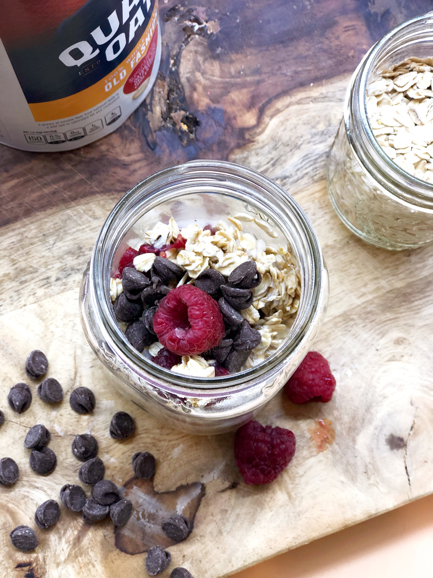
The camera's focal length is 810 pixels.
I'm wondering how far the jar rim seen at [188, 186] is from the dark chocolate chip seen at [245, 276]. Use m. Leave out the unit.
0.047

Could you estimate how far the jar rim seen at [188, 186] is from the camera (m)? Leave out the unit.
0.290

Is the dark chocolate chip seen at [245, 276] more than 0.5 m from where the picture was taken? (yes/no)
No

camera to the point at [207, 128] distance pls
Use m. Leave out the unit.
0.325

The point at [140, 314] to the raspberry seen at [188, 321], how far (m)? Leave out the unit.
0.022

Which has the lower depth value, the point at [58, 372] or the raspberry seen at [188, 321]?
raspberry seen at [188, 321]

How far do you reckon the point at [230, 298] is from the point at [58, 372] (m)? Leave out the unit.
0.082

